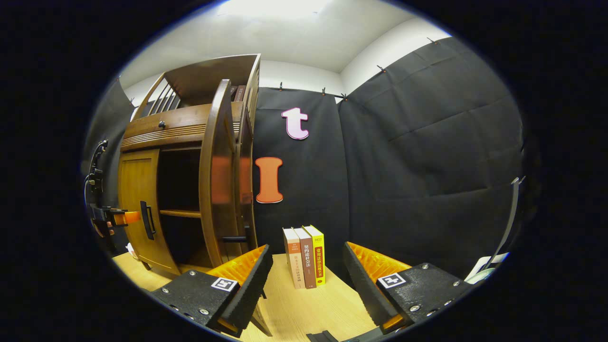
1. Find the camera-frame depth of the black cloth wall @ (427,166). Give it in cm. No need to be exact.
54
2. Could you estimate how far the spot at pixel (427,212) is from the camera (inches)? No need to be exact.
20
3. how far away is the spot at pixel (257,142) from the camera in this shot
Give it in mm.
975
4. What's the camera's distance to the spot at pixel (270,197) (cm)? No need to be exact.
94
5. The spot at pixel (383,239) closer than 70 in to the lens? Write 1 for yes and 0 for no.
1
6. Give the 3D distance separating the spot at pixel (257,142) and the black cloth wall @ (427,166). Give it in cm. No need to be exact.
102
